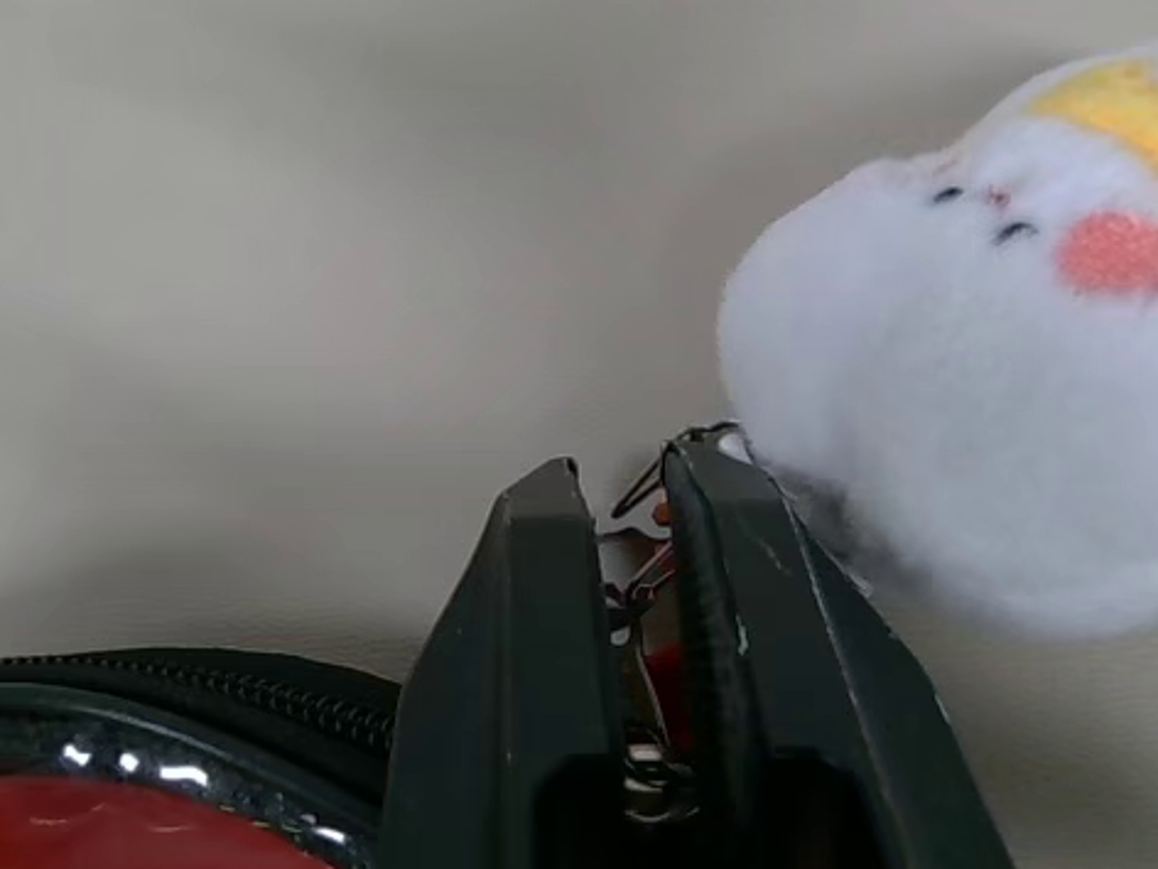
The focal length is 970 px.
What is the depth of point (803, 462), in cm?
8.4
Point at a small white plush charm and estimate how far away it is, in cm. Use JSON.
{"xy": [1021, 357], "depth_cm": 7.8}
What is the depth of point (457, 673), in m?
0.067
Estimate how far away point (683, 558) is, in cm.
7.5
